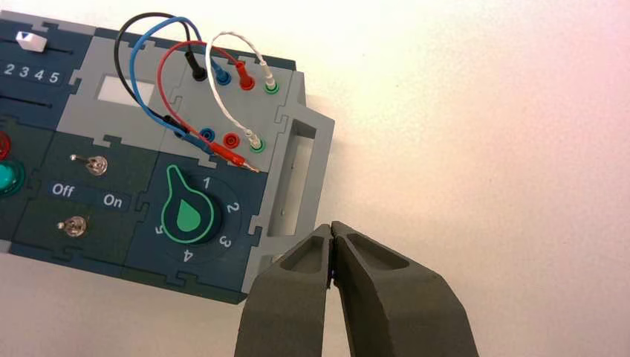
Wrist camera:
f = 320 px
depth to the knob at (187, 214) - 243 millimetres
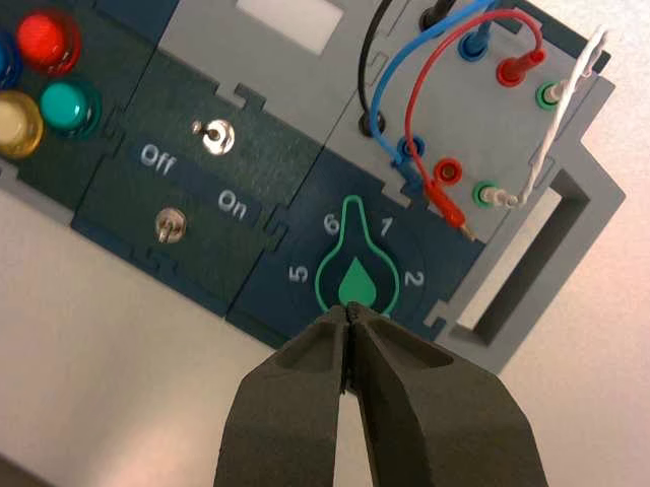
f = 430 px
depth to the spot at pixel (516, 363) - 326 millimetres
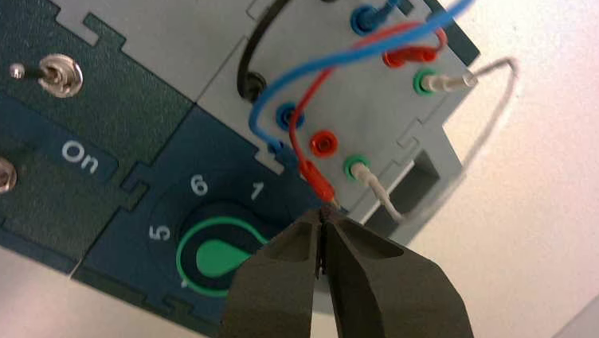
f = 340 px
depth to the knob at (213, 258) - 159 millimetres
